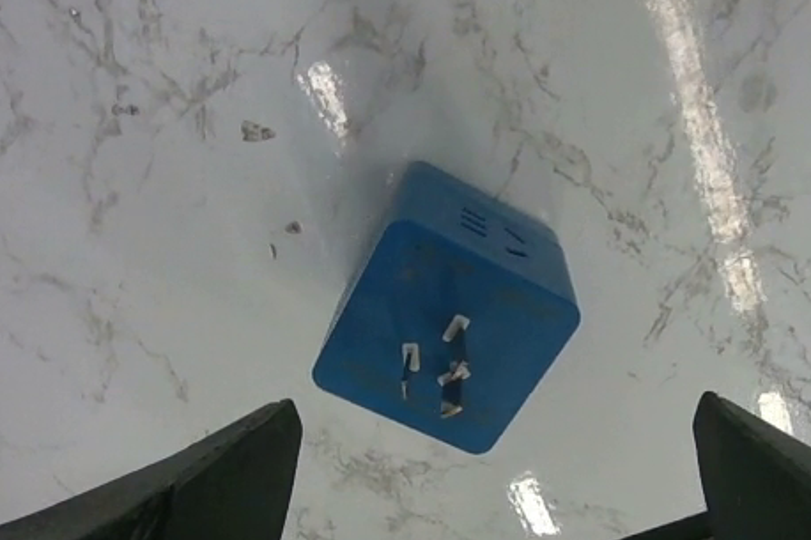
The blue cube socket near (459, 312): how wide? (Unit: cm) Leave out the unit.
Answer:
6.0
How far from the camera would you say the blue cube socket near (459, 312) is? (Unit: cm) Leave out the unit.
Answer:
19.2
